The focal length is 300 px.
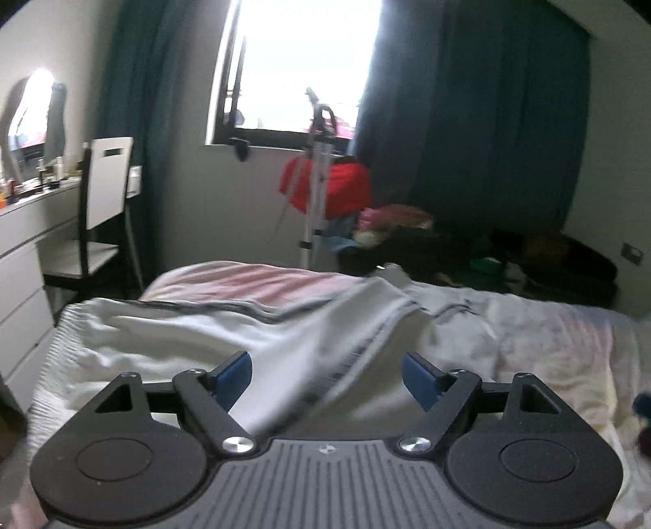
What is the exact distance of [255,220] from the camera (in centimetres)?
170.7

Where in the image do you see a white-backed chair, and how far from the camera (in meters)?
[102,204], 0.848 meters

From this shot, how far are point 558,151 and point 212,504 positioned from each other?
1.954 metres

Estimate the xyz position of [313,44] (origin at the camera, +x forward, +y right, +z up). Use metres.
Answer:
(1.305, -0.092, 1.329)

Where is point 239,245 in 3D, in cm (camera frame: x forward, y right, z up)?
(177.5, -55.0, 21.8)

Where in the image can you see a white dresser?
[25,248]

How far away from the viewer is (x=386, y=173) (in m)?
1.346

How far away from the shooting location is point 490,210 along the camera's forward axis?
1444 millimetres

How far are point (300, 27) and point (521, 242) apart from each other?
1657 millimetres

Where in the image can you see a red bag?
(338,191)

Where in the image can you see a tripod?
[315, 183]

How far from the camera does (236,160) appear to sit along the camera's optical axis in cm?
155.7

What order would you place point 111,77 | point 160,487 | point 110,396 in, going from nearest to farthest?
point 160,487
point 110,396
point 111,77

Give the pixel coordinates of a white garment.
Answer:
(228, 330)

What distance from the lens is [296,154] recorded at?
152.7cm

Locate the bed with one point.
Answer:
(570, 350)

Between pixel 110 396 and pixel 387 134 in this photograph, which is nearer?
pixel 110 396

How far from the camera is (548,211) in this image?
1.401 m

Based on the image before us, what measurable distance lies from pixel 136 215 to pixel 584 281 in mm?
2377

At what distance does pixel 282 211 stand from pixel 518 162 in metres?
1.371

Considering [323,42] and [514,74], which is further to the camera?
[323,42]

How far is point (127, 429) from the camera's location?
0.055 metres

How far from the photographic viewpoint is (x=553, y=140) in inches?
47.73
